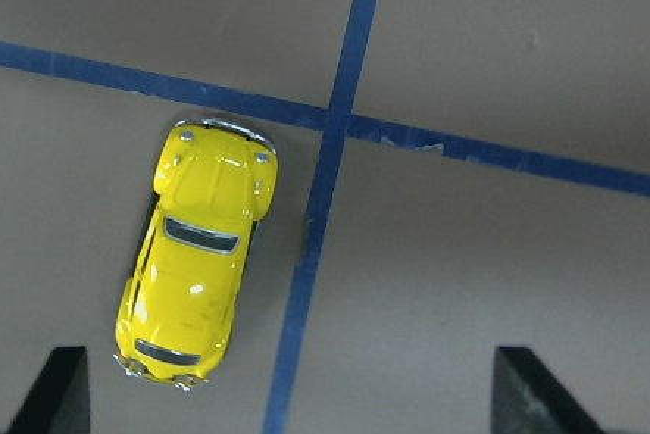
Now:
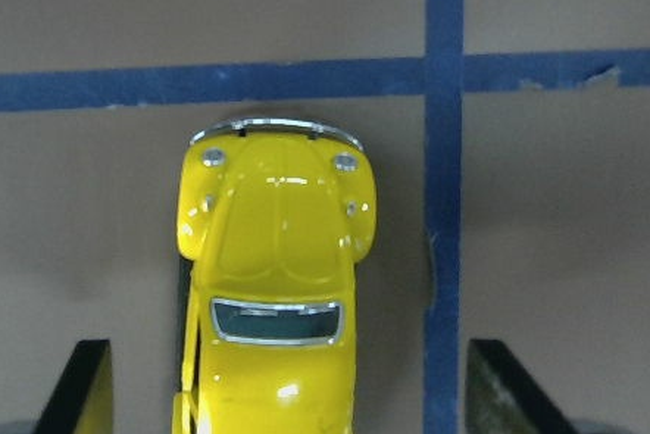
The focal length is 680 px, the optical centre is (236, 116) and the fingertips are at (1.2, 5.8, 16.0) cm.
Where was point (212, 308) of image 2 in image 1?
[165, 220]
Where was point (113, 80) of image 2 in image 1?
[139, 76]
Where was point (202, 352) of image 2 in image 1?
[153, 244]
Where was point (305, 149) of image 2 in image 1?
[241, 145]
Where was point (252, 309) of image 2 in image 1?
[187, 226]
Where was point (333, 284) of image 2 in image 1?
[236, 224]
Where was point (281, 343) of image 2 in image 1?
[199, 247]
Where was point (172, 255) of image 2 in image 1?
[149, 187]
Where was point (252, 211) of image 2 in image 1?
[200, 172]
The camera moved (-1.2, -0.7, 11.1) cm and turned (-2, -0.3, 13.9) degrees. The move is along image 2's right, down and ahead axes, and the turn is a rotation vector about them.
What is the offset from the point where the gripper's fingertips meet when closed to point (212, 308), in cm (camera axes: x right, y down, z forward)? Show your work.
Same point in image 1: (165, 220)
Lens distortion: small
Corrected for the turn = (165, 220) rotated by (2, 0.3, -13.9) degrees = (193, 209)
Parallax in y = 209 − 308 = -99 px
Pixels from centre = 209 − 116 = 93 px
Depth = (focal length × move down − pixels from centre × move ahead) ÷ parallax = (680 × (-0.7) − 93 × 11.1) ÷ (-99) = (-476 − 1032.3) ÷ (-99) = -1508.3 ÷ (-99) = 15.2 cm
Right of the camera = (x − centre x) × depth ÷ focal length = (212 − 236) × 15.2 ÷ 680 = -0.5 cm
Down from the camera = (y − centre y) × depth ÷ focal length = (308 − 116) × 15.2 ÷ 680 = 4.3 cm
Offset = (right, down, depth) − fingertips = (-0.5, 4.3, 15.2) − (1.2, 5.8, 16.0) = (-1.7, -1.5, -0.8) cm
Would the fingertips close on that exact spot? maybe
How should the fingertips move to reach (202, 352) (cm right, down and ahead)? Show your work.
Same point in image 1: (153, 244)
Lens distortion: small
Corrected for the turn = (153, 244) rotated by (2, 0.3, -13.9) degrees = (187, 235)
Parallax in y = 235 − 352 = -117 px
Pixels from centre = 235 − 116 = 119 px
Depth = (focal length × move down − pixels from centre × move ahead) ÷ parallax = (680 × (-0.7) − 119 × 11.1) ÷ (-117) = (-476 − 1320.9) ÷ (-117) = -1796.9 ÷ (-117) = 15.4 cm
Right of the camera = (x − centre x) × depth ÷ focal length = (202 − 236) × 15.4 ÷ 680 = -0.8 cm
Down from the camera = (y − centre y) × depth ÷ focal length = (352 − 116) × 15.4 ÷ 680 = 5.3 cm
Offset = (right, down, depth) − fingertips = (-0.8, 5.3, 15.4) − (1.2, 5.8, 16.0) = (-2.0, -0.5, -0.6) cm
Would the fingertips close on that exact spot? yes
